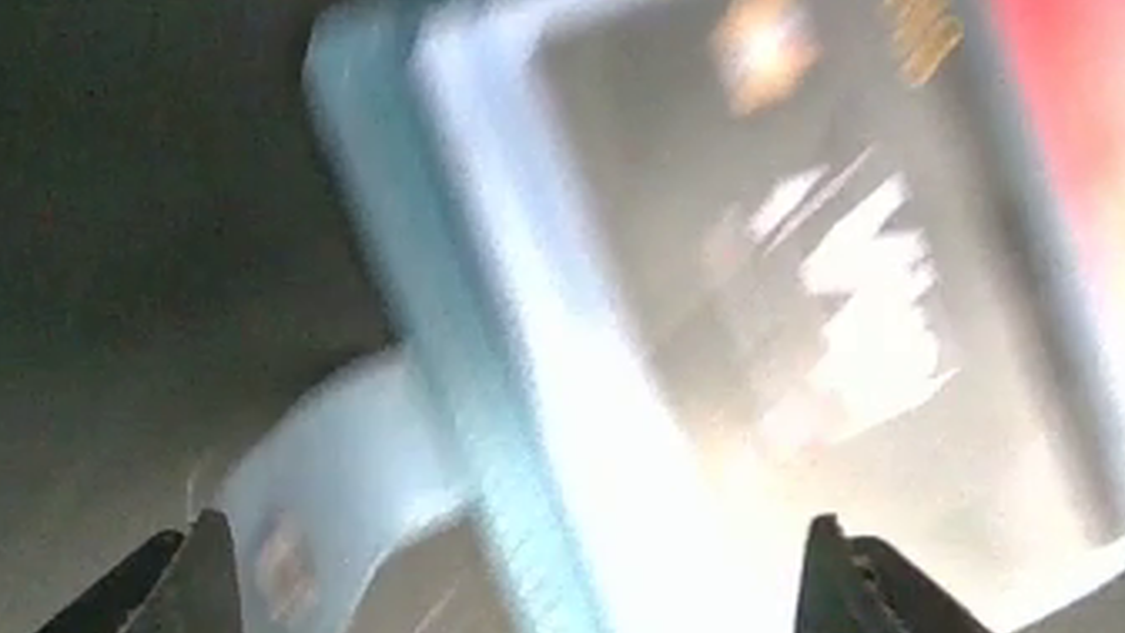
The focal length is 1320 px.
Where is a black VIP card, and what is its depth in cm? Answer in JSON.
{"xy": [771, 122], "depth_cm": 16.0}
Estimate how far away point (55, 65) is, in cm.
16.3
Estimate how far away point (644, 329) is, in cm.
15.8
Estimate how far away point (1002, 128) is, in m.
0.166
